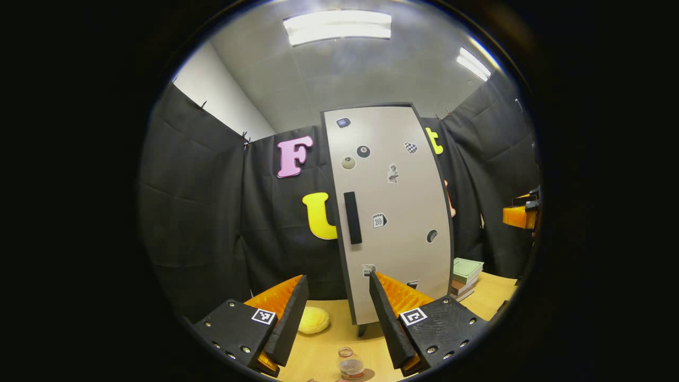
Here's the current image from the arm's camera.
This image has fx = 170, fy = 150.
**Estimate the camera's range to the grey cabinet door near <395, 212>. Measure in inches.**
roughly 20 inches

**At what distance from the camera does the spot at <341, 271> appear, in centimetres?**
roughly 92 centimetres

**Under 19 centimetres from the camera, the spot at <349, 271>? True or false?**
false

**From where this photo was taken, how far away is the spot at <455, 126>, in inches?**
roughly 50 inches

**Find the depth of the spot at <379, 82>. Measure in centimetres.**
roughly 201 centimetres

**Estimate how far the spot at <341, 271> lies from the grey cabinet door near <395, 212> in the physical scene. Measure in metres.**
roughly 0.64 metres

